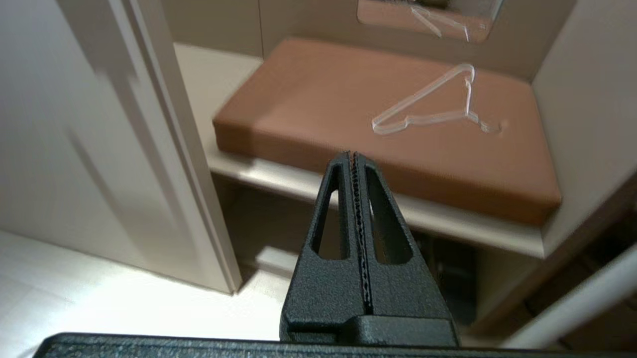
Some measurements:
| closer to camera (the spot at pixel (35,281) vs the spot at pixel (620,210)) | the spot at pixel (620,210) |
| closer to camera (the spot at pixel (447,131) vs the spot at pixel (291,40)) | the spot at pixel (447,131) |
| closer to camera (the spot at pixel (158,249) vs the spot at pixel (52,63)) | the spot at pixel (52,63) |
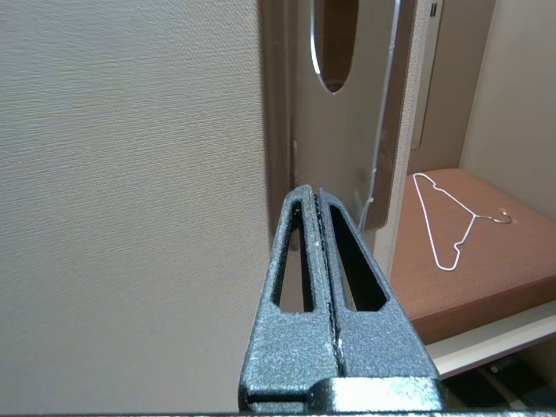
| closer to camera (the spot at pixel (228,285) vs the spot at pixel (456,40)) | the spot at pixel (228,285) |
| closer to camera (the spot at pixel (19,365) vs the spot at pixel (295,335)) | the spot at pixel (295,335) |
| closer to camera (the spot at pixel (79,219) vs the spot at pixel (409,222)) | the spot at pixel (79,219) |
